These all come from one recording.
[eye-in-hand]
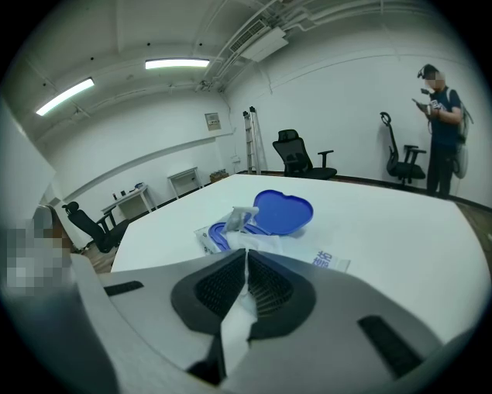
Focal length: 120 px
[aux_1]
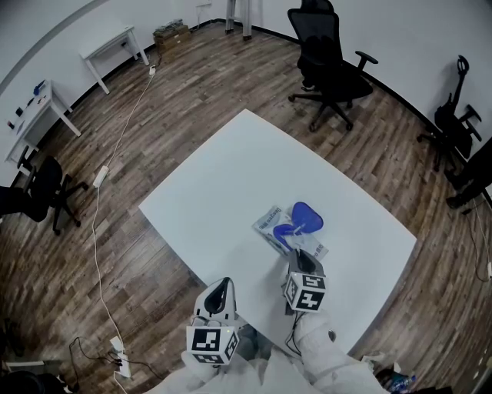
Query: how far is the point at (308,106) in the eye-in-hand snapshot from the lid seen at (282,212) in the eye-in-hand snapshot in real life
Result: 8.4 feet
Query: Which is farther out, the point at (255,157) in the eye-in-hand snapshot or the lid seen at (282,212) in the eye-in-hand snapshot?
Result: the point at (255,157) in the eye-in-hand snapshot
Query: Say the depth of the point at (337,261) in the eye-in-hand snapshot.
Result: 0.3 feet
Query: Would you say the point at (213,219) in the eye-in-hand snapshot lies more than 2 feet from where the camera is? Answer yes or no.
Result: no
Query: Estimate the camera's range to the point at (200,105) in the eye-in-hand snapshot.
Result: 9.1 feet
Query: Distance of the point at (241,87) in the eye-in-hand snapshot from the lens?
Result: 8.3 feet
